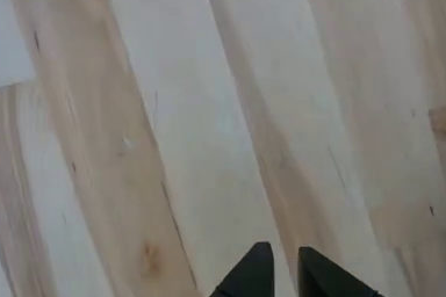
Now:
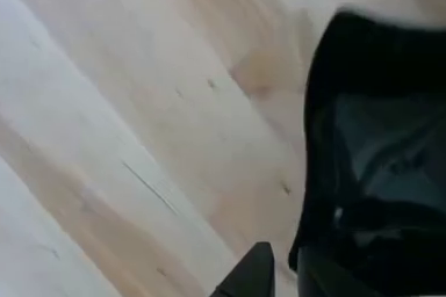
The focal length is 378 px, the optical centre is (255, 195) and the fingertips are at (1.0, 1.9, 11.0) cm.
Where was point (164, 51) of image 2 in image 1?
[390, 75]
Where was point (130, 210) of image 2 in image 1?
[316, 181]
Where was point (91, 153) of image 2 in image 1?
[306, 126]
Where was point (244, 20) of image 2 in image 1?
out of view
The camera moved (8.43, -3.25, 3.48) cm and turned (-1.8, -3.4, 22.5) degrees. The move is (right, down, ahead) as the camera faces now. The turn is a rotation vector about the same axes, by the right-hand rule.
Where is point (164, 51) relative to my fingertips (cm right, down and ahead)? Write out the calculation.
In image 1: (390, 75)
Lens distortion: small
Without the rotation = (390, 75) rotated by (1.8, 3.4, -22.5) degrees = (356, 11)
Shift in x = 356 - 164 = 192 px
Pixels from centre = 356 - 255 = 101 px
Depth = (focal length × move right - pixels from centre × move ahead) / shift = (378 × 8.43 - 101 × 3.48) / 192 = (3186.54 - 351.48) / 192 = 2835.06 / 192 = 14.8 cm
Right of the camera = (x - centre x) × depth / focal length = (164 - 255) × 14.8 / 378 = -3.6 cm
Down from the camera = (y - centre y) × depth / focal length = (51 - 195) × 14.8 / 378 = -5.6 cm
Offset = (right, down, depth) - fingertips = (-3.6, -5.6, 14.8) - (1.0, 1.9, 11.0) = (-4.6, -7.5, 3.8) cm
Between the fingers? no
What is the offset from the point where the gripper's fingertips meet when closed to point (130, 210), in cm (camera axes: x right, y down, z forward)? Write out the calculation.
In image 1: (316, 181)
Lens distortion: small
Without the rotation = (316, 181) rotated by (1.8, 3.4, -22.5) degrees = (326, 142)
Shift in x = 326 - 130 = 196 px
Pixels from centre = 326 - 255 = 71 px
Depth = (focal length × move right - pixels from centre × move ahead) / shift = (378 × 8.43 - 71 × 3.48) / 196 = (3186.54 - 247.08) / 196 = 2939.46 / 196 = 15.0 cm
Right of the camera = (x - centre x) × depth / focal length = (130 - 255) × 15.0 / 378 = -5.0 cm
Down from the camera = (y - centre y) × depth / focal length = (210 - 195) × 15.0 / 378 = 0.6 cm
Offset = (right, down, depth) - fingertips = (-5.0, 0.6, 15.0) - (1.0, 1.9, 11.0) = (-6.0, -1.3, 4.0) cm
Between the fingers? no
